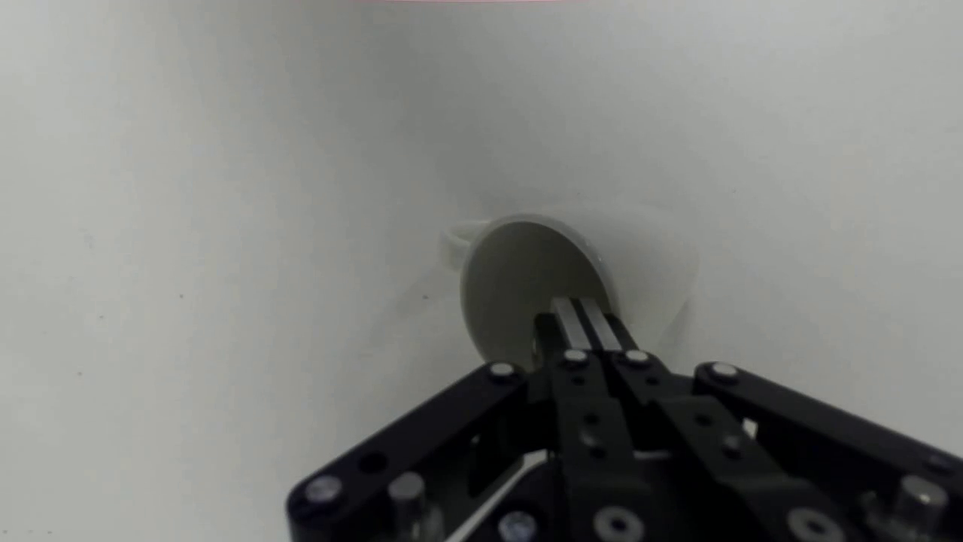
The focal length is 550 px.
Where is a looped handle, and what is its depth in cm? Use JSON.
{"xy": [460, 234], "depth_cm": 28.0}
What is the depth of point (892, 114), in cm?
27.5
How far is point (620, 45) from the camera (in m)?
0.257
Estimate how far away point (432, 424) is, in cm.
9.9
